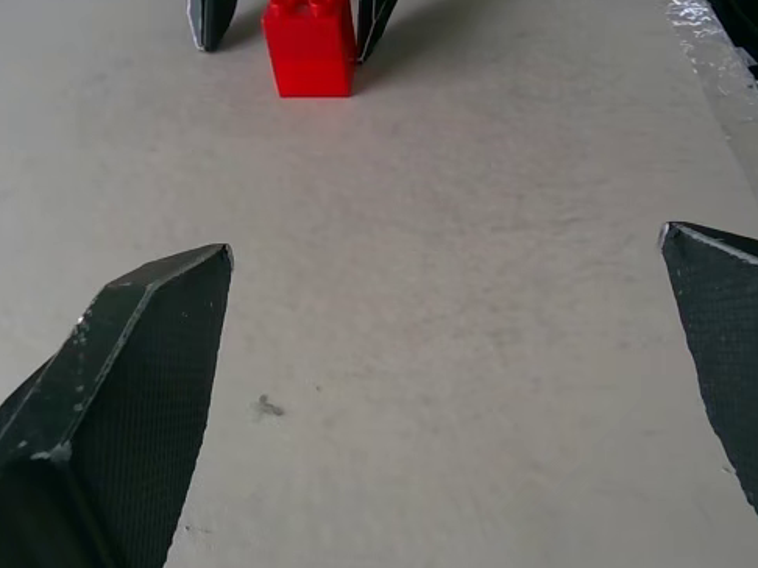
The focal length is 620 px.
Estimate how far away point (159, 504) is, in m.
0.073
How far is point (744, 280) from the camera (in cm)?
7.8
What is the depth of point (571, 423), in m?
0.157
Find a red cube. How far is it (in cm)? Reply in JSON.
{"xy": [309, 17], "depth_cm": 23.5}
